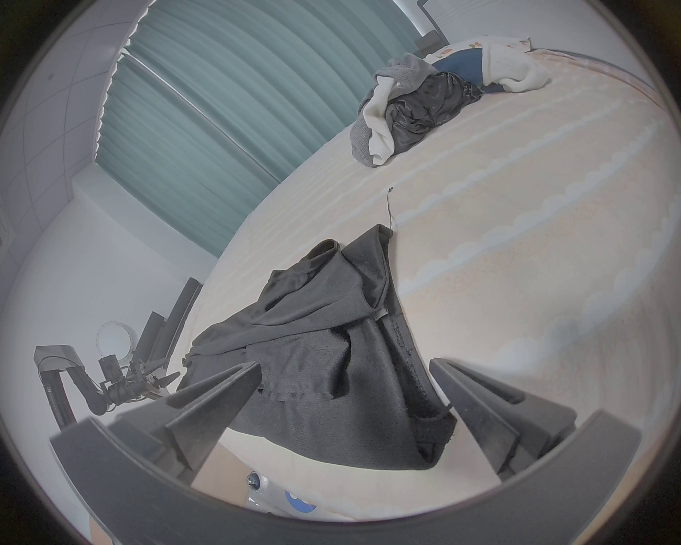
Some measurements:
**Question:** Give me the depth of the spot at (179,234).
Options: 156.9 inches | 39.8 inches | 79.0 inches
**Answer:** 79.0 inches

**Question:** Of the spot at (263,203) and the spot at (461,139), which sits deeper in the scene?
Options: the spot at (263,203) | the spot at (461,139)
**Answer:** the spot at (263,203)

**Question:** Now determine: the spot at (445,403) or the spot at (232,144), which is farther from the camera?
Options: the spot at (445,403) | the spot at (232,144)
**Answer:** the spot at (232,144)

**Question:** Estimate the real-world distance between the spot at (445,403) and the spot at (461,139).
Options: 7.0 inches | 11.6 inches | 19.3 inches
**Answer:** 11.6 inches

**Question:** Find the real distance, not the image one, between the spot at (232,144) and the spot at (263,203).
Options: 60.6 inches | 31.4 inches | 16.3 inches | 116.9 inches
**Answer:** 31.4 inches

